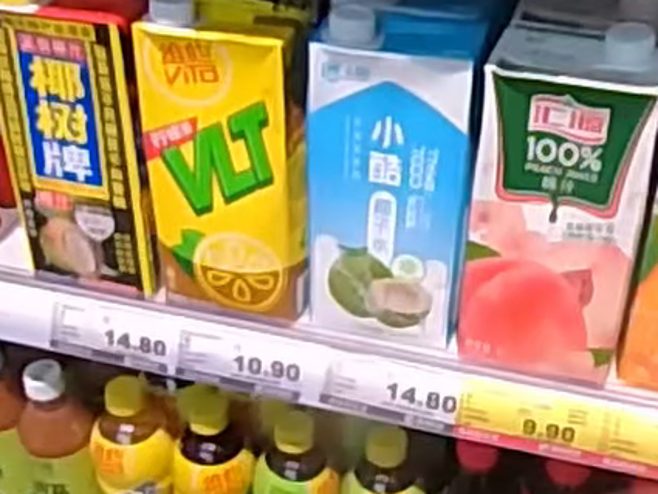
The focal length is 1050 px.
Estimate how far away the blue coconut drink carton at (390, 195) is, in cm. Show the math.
Edge pixels: (366, 4), (346, 332)
Real size ≈ 19.5 cm
Size in pixels = √((366 − 346)² + (332 − 4)²) = 329 px
Distance from the camera = focal length × real size ÷ size in pixels = 1050 × 19.5 ÷ 329 = 62.2 cm
